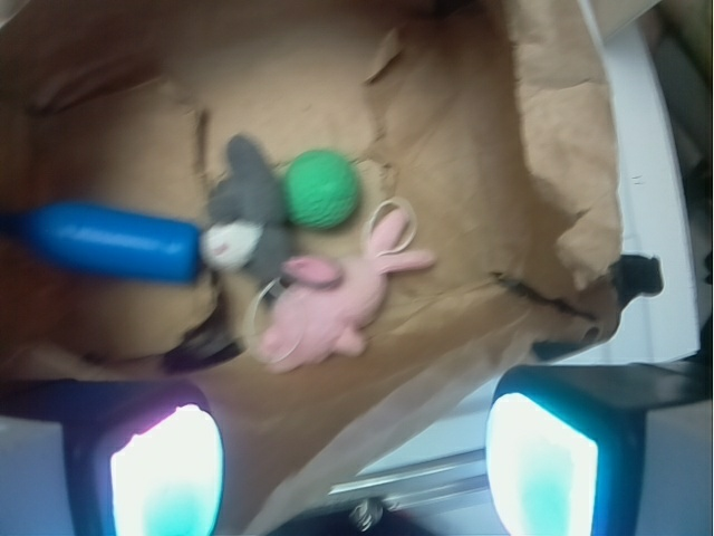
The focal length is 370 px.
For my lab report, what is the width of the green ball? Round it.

Looks like 0.04 metres.

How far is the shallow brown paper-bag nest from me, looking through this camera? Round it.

Approximately 0.21 metres.

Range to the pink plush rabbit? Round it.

It's 0.19 metres away.

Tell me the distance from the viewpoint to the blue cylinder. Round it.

Maybe 0.17 metres.

